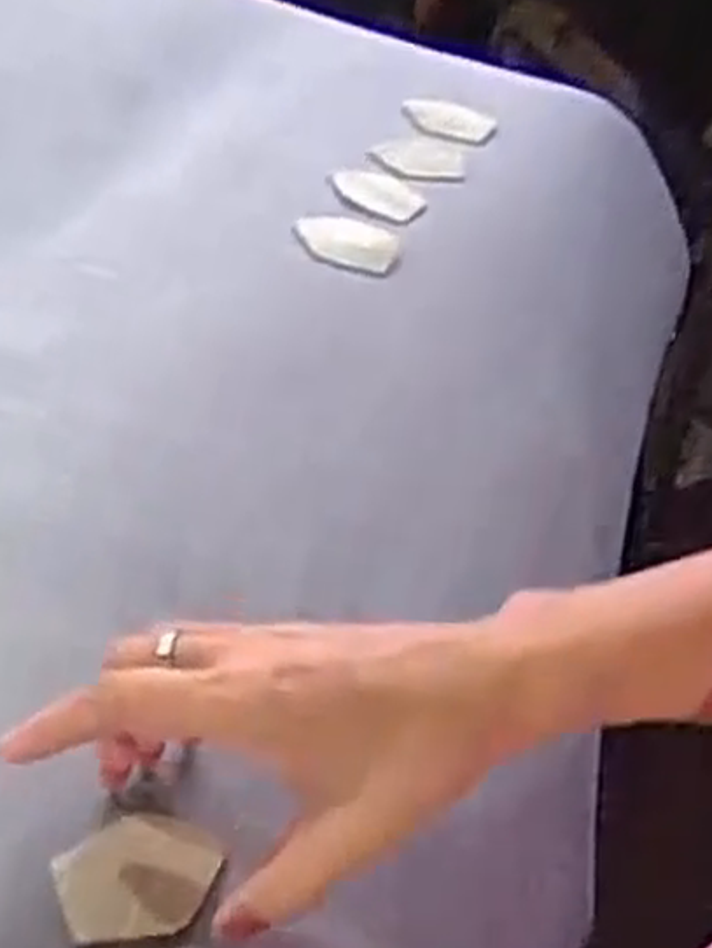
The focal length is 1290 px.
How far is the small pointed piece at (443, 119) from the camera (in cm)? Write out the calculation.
Edges: (401, 109), (495, 133)
Real span ≈ 5.8 cm
Span in pixels = √((495 − 401)² + (133 − 109)²) = 97 px
Depth = focal length × real span ÷ span in pixels = 1290 × 5.8 ÷ 97 = 77.1 cm
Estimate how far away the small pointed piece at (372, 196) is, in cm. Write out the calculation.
Edges: (331, 174), (422, 214)
Real span ≈ 5.4 cm
Span in pixels = √((422 − 331)² + (214 − 174)²) = 99 px
Depth = focal length × real span ÷ span in pixels = 1290 × 5.4 ÷ 99 = 70.4 cm
